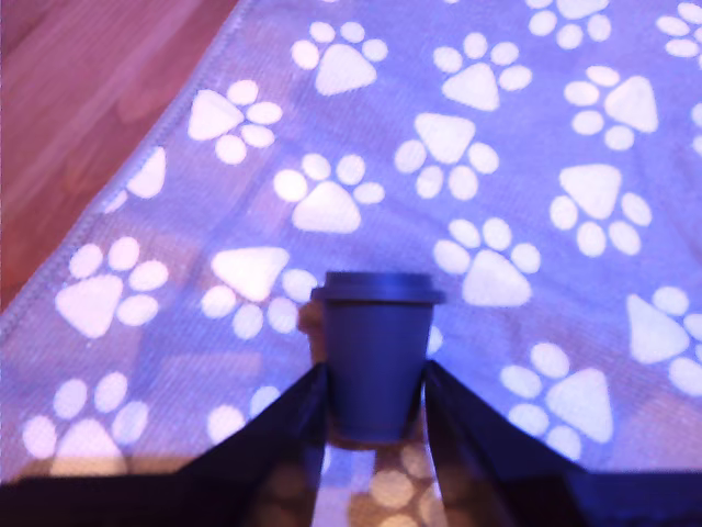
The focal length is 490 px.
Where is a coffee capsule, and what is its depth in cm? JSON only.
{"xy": [376, 351], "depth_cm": 11.8}
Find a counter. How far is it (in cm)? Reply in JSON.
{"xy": [76, 100], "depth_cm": 17.5}
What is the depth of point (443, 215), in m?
0.157
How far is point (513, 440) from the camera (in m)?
0.085
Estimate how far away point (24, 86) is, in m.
0.177
